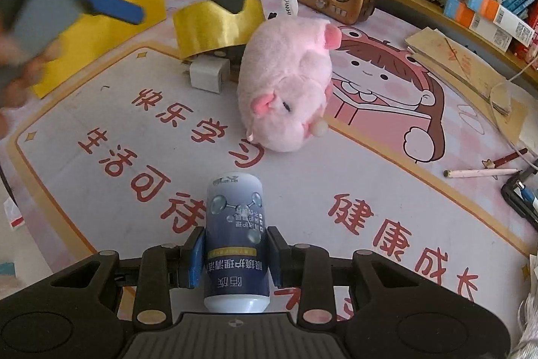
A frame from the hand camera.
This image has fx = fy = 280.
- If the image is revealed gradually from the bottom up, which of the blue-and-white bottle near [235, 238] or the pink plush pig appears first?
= the blue-and-white bottle
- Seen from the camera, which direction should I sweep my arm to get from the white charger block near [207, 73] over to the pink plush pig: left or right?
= right
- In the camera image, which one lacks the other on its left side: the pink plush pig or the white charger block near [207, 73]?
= the white charger block
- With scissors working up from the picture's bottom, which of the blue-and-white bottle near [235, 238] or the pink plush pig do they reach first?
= the blue-and-white bottle
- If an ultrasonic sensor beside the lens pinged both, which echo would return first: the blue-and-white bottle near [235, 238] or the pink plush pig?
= the blue-and-white bottle
